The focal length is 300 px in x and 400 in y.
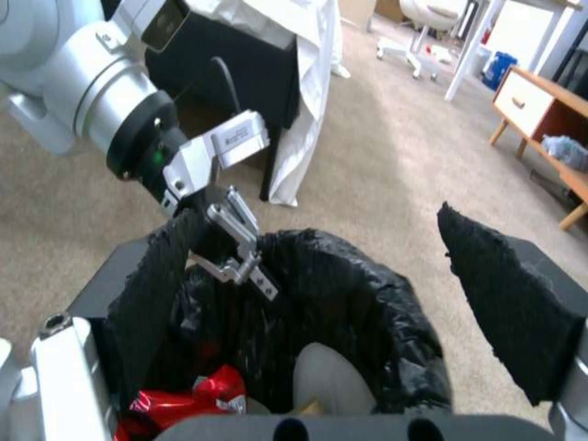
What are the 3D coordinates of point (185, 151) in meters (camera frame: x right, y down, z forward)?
(-0.088, -0.043, 0.240)

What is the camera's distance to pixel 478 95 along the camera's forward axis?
299.7cm

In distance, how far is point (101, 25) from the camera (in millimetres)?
229

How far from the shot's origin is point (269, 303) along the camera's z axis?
264 millimetres

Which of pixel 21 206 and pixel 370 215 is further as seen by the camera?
pixel 370 215

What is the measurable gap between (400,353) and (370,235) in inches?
31.66

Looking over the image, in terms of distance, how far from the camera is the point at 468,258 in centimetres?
10.3

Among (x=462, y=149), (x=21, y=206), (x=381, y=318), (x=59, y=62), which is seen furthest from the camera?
(x=462, y=149)

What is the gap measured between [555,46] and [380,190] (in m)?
3.18

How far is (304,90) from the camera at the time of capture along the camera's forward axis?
27.72 inches

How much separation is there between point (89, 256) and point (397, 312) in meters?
0.65

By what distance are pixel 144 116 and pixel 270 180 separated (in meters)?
0.63

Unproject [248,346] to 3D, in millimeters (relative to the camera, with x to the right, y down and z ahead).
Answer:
(-42, 85, 272)

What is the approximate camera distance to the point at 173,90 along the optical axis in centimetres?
75.5

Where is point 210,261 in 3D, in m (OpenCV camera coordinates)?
(-0.067, 0.023, 0.236)

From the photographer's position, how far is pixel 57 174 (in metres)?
0.72

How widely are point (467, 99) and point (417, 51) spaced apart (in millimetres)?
725

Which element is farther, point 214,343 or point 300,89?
point 300,89

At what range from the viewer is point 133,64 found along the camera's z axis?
0.787 feet

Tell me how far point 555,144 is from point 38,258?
2.11 meters

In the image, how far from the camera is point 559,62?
3049 mm

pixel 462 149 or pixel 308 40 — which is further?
pixel 462 149

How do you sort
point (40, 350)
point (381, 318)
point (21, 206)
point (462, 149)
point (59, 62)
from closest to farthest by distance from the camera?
point (40, 350), point (381, 318), point (59, 62), point (21, 206), point (462, 149)
